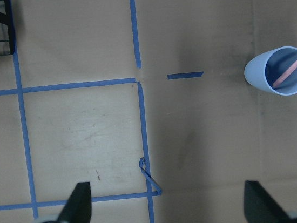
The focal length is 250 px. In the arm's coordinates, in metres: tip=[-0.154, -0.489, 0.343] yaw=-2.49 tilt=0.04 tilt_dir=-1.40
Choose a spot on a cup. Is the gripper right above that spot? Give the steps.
Cup: at (291, 73)
Where the gripper would land: (153, 110)
Gap right in the image ~ 0.242 m
Gap up in the image ~ 0.070 m
Image right, in the arm's axes = (cos(yaw), sin(yaw)) = (cos(-2.49), sin(-2.49)) = (-0.795, -0.606)
Image up, in the arm's axes = (-sin(yaw), cos(yaw)) = (0.606, -0.795)
Move = gap right * image right + gap up * image up = 0.242 * (-0.795, -0.606) + 0.070 * (0.606, -0.795) = (-0.150, -0.202) m
Target = tip + move = (-0.154, -0.489) + (-0.150, -0.202) = (-0.304, -0.691) m
Distance to move = sqrt((-0.150)**2 + (-0.202)**2) = 0.252 m
Lined up (within 0.02 m)? 0.252 >= 0.02, so no
